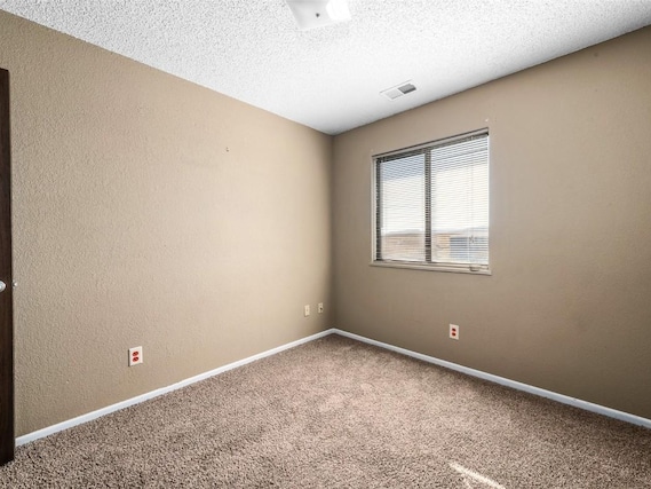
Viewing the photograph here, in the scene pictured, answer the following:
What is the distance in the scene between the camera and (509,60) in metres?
2.09

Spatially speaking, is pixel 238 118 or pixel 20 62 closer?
pixel 20 62

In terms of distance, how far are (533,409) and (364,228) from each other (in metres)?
2.13

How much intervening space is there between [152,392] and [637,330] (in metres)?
3.31

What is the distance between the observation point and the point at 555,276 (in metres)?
2.09

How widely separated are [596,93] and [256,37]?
7.38 feet

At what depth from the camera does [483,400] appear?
2.10 m

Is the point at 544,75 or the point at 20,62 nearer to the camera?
the point at 20,62

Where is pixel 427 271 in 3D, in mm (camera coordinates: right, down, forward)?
(984, 265, 2812)

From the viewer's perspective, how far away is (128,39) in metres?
1.92

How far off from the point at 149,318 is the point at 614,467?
2.94m

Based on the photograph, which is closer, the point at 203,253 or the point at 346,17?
the point at 346,17

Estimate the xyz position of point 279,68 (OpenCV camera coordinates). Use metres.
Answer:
(-0.34, -1.32, 2.21)

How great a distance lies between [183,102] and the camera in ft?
7.85

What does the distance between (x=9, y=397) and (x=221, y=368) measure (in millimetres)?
1316

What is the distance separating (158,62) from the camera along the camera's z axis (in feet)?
7.11

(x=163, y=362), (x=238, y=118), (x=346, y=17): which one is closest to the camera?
(x=346, y=17)

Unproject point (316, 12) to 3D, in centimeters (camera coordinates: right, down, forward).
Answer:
(-5, -124, 157)

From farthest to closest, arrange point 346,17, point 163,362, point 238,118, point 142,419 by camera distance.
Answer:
1. point 238,118
2. point 163,362
3. point 142,419
4. point 346,17

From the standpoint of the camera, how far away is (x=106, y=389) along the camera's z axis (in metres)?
2.03

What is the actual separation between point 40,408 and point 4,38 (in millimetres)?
2133

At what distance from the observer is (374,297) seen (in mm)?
3254

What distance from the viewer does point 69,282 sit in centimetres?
191
